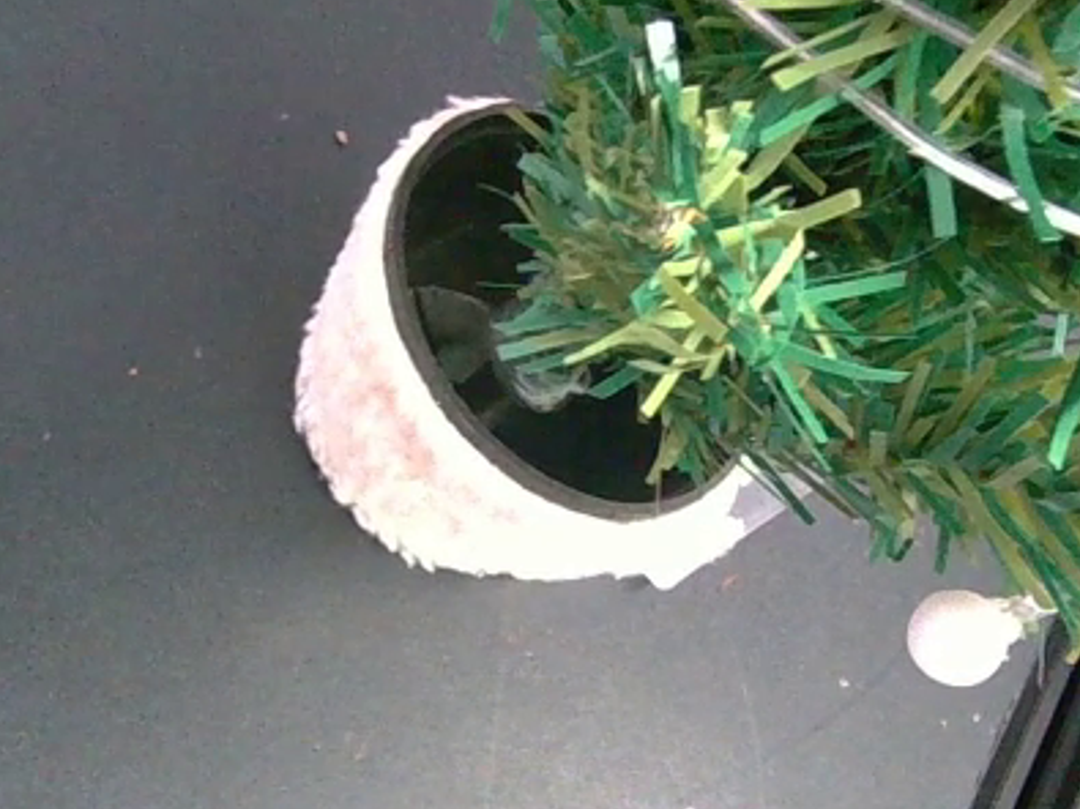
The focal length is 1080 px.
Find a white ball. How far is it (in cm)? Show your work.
Position in the image: (966, 632)
Edge pixels: (914, 614), (1004, 659)
Apparent span = sqrt((1004 - 914)^2 + (659 - 614)^2) = 101 px
Actual span ≈ 1.6 cm
Distance = focal length * actual span / apparent span = 1080 * 1.6 / 101 = 17.1 cm
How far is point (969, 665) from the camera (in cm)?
17.2
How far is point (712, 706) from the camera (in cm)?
31.0
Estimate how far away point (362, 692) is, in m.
0.252
